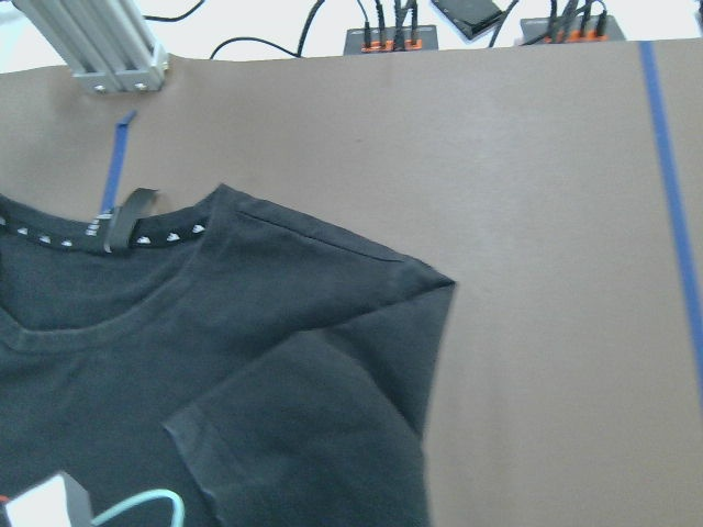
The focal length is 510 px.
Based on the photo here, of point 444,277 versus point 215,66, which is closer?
point 444,277

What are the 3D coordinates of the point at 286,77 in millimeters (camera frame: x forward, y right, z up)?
(402, -53, 146)

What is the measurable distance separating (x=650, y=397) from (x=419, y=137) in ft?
0.746

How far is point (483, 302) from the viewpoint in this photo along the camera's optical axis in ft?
1.085

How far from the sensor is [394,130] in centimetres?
37.9

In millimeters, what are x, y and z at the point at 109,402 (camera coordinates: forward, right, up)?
(324, -155, -90)

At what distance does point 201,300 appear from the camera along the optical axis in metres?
0.343

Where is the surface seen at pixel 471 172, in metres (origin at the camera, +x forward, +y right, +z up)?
(0.362, 0.085, 0.063)

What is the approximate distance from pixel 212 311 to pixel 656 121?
33.9 cm

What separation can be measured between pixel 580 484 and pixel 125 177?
1.214ft

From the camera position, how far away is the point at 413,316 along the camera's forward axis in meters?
0.320

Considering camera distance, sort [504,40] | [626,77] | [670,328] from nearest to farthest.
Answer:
[670,328], [626,77], [504,40]

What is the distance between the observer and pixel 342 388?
30.0 cm

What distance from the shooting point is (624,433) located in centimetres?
29.6

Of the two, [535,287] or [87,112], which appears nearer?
[535,287]

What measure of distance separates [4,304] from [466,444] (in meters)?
0.325

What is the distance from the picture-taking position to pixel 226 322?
13.25 inches

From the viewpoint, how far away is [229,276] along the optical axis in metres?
0.347

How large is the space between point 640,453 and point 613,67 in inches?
10.76

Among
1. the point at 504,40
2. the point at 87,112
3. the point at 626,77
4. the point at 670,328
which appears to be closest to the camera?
the point at 670,328

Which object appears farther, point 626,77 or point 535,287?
point 626,77

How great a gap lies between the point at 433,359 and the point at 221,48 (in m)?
0.423

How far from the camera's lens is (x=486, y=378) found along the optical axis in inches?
12.38
